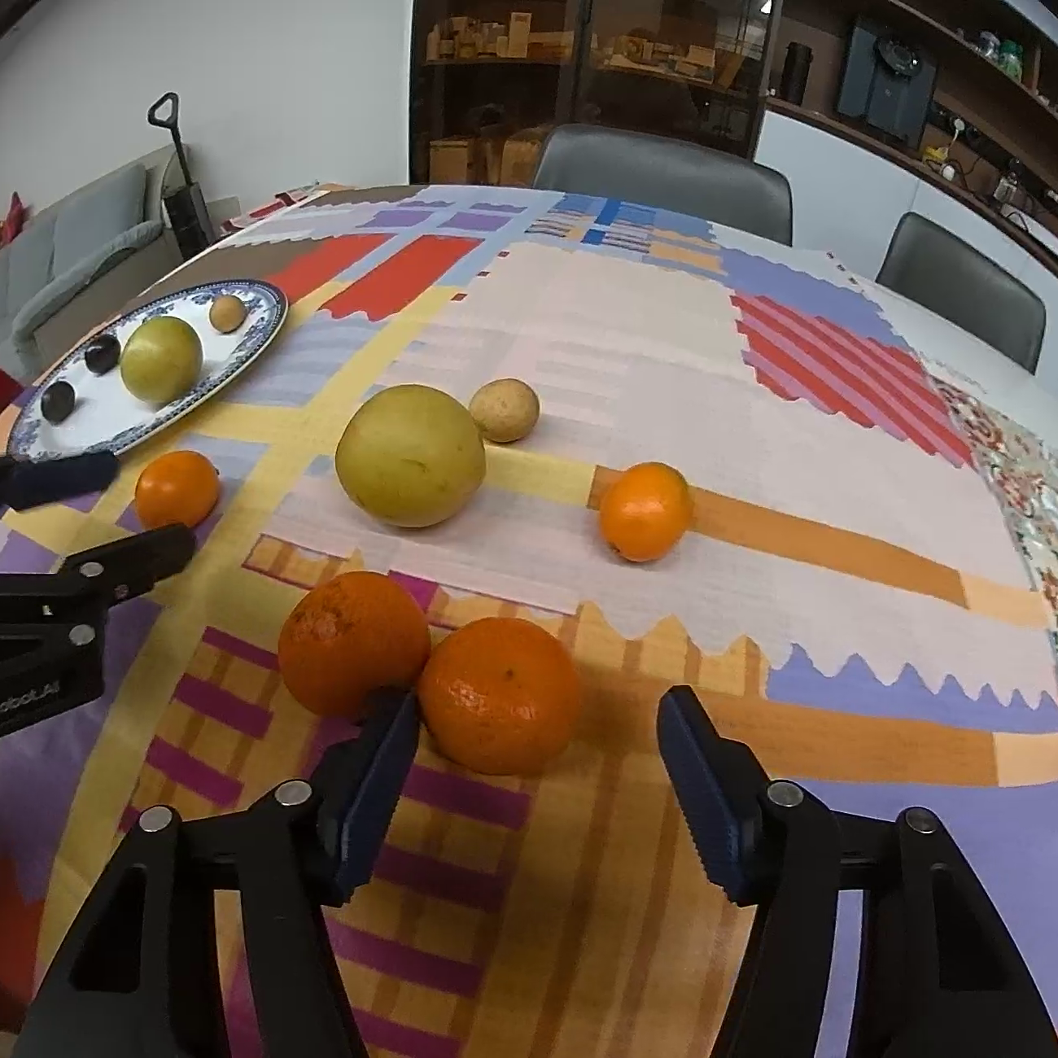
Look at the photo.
What is the Euclidean distance between the bench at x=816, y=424 and the mandarin at x=500, y=692? (in millimetres) Just the number.

238

What's the actual width across the mandarin? (in millimetres) Just the number.

38

Which is more close to camera, the bench or the mandarin?

mandarin

